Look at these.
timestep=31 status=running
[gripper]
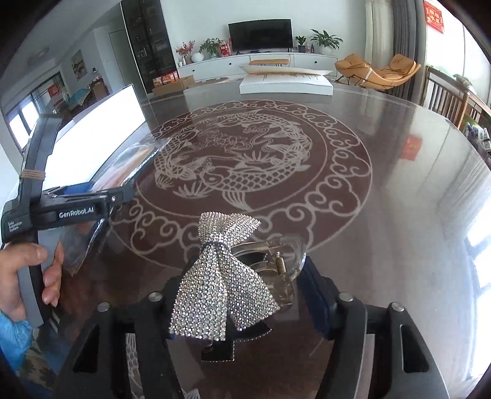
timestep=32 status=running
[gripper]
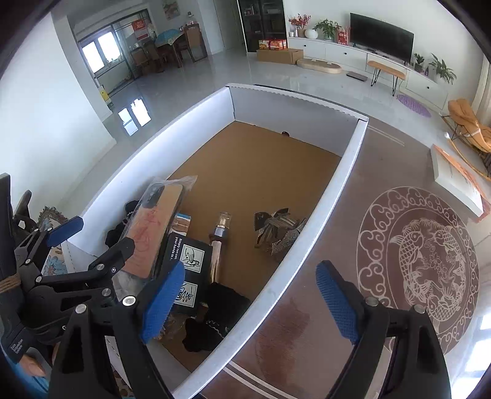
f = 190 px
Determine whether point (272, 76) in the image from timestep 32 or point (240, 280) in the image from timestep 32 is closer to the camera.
point (240, 280) in the image from timestep 32
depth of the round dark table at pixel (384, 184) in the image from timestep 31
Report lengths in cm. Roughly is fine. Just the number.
15
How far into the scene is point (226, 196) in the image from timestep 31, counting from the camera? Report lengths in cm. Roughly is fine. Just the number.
16
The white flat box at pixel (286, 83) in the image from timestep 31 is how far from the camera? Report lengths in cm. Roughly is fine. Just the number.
33
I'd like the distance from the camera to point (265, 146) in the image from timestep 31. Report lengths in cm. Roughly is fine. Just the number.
21
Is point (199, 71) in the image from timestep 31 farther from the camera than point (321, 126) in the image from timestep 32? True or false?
True
